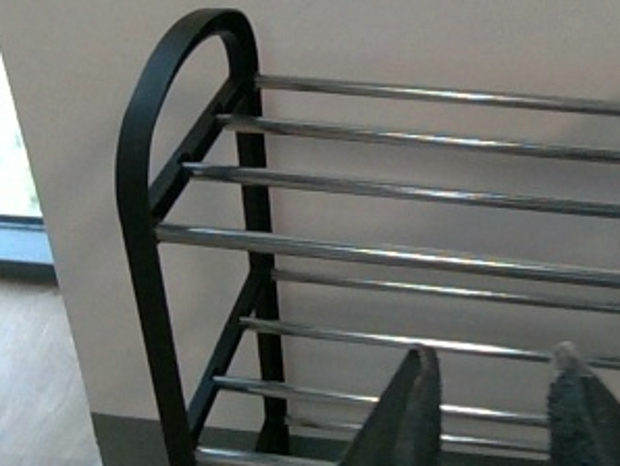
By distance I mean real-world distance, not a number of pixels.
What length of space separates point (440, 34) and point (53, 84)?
0.277 metres

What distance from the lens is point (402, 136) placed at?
21.02 inches

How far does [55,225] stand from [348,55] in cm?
28.2

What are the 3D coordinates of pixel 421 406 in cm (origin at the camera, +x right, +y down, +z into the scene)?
(1.1, 1.8, 8.4)

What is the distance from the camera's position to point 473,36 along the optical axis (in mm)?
519

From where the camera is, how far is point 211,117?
490mm

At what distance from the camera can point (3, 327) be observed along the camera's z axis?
116.0cm

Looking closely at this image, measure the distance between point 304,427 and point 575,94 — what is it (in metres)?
0.346

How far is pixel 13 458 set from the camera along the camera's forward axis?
38.04 inches

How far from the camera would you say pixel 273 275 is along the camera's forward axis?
2.053ft

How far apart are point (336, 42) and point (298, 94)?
4.4 centimetres

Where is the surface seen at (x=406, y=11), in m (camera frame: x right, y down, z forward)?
(0.062, -0.141, 0.519)

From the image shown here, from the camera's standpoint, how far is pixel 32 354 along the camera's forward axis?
1.112 m

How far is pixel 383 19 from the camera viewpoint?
526 millimetres

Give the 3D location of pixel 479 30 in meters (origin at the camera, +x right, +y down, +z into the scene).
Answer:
(0.108, -0.129, 0.516)

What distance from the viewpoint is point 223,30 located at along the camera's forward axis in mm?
488

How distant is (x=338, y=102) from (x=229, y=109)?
8.1 cm

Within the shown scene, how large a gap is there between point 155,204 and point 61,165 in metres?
0.254
